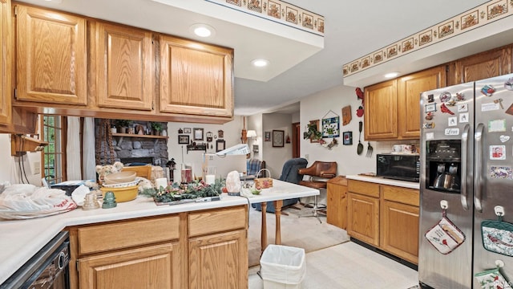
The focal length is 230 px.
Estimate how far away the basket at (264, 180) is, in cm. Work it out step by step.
Edge pixels: (263, 168), (263, 188)
Actual size ≈ 19.9 cm
Size in pixels = 188 − 168 = 20 px
Distance from the camera = focal length × actual size / size in pixels = 230 × 19.9 / 20 = 228.8 cm
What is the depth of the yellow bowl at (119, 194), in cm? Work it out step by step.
Edge pixels: (102, 195), (138, 193)
Actual size ≈ 25.7 cm
Size in pixels = √((138 − 102)² + (195 − 193)²) = 36 px
Distance from the camera = focal length × actual size / size in pixels = 230 × 25.7 / 36 = 164.2 cm
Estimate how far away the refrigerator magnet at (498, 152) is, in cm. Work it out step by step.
Edge pixels: (489, 152), (506, 152)
Actual size ≈ 11.7 cm
Size in pixels = 506 − 489 = 17 px
Distance from the camera = focal length × actual size / size in pixels = 230 × 11.7 / 17 = 158.3 cm
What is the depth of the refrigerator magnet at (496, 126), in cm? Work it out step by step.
Edge pixels: (488, 125), (505, 125)
Actual size ≈ 12.3 cm
Size in pixels = 505 − 488 = 17 px
Distance from the camera = focal length × actual size / size in pixels = 230 × 12.3 / 17 = 166.4 cm
